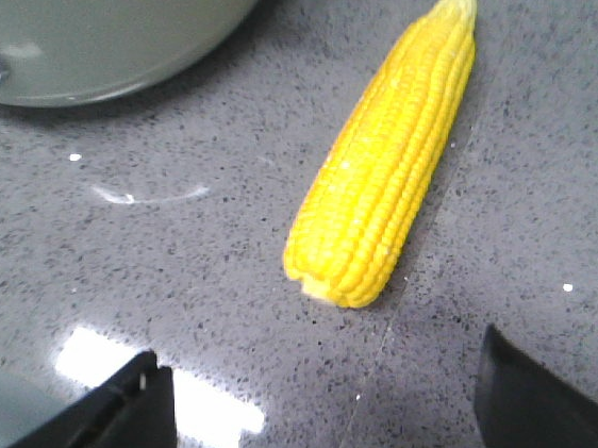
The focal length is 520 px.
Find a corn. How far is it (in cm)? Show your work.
Location: (362, 203)
Opposite edges: (345, 125), (436, 166)
Size in pixels = √((436 − 345)² + (166 − 125)²) = 100 px
Real size ≈ 4.7 cm
Depth = focal length × real size / size in pixels = 520 × 4.7 / 100 = 24.4 cm
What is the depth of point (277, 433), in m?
0.247
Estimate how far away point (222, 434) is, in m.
0.247
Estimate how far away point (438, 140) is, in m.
0.248
